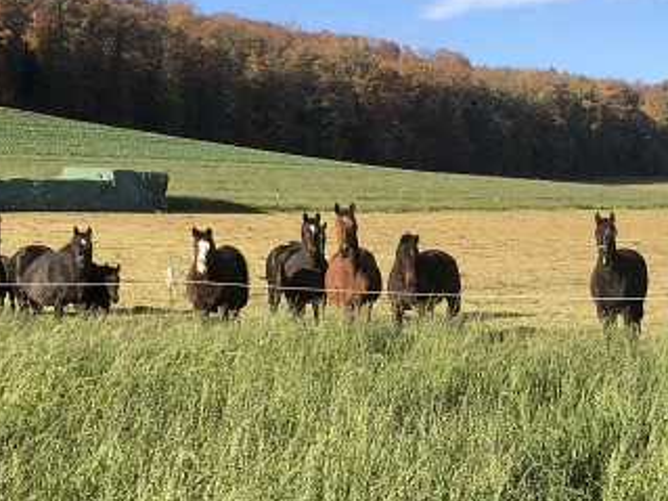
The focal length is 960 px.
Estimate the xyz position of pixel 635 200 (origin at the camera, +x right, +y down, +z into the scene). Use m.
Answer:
(18.01, -3.00, 56.08)

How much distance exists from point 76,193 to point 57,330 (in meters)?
30.3

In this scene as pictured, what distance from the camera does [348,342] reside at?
28.4 ft

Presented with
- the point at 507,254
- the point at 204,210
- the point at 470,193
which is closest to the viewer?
the point at 507,254

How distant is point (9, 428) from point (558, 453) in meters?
3.27

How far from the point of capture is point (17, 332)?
369 inches

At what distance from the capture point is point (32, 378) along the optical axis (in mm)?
7112

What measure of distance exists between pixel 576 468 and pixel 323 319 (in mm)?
5080

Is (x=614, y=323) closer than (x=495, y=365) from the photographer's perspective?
No

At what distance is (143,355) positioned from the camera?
795 cm

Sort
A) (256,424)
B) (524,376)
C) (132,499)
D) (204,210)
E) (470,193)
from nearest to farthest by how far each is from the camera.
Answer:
(132,499) → (256,424) → (524,376) → (204,210) → (470,193)

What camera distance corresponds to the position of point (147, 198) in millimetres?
39519

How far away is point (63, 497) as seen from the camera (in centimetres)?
479

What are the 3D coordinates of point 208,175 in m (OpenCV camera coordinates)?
(-6.62, -4.06, 51.68)

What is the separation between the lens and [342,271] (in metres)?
13.5

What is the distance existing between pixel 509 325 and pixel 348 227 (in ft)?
11.1

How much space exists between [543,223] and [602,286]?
94.6 feet

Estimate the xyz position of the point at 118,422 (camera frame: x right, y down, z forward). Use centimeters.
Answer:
(-129, 103, 599)

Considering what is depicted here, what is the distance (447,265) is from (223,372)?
284 inches

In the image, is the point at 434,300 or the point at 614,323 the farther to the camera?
the point at 434,300

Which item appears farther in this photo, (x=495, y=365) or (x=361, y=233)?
(x=361, y=233)

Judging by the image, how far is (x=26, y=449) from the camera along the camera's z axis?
5.48 m

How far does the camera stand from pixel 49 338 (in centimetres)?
857
